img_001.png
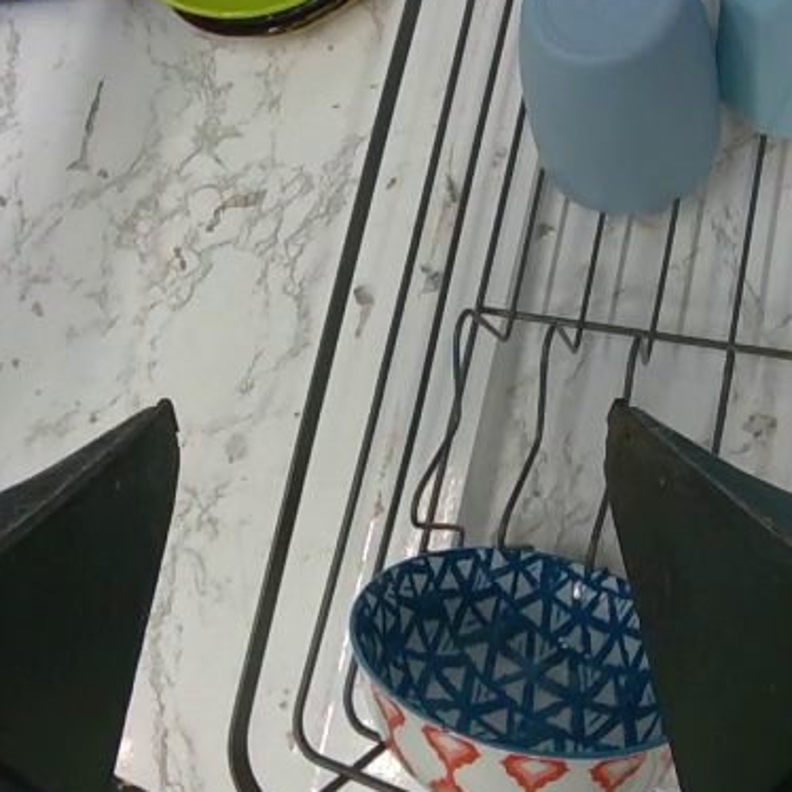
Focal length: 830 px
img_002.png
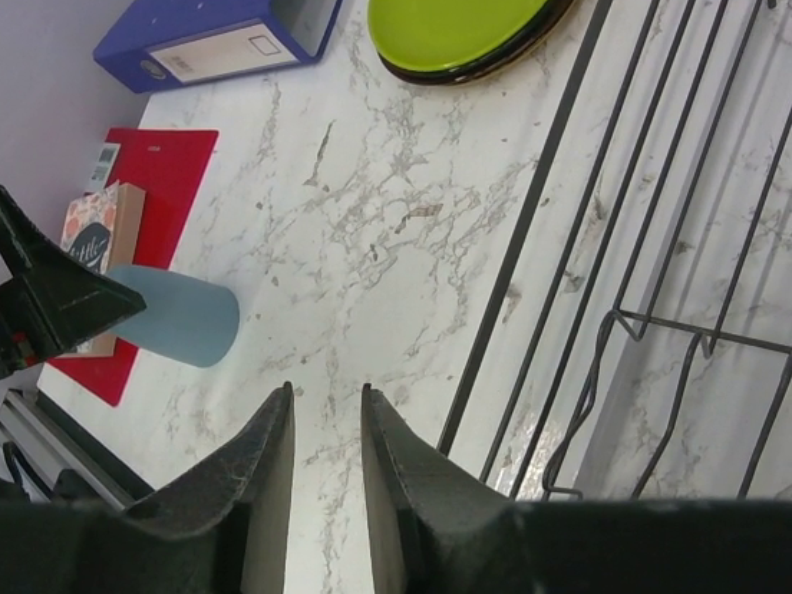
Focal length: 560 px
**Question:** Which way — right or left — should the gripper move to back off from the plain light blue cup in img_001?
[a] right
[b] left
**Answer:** b

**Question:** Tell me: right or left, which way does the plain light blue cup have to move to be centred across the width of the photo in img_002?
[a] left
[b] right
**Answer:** b

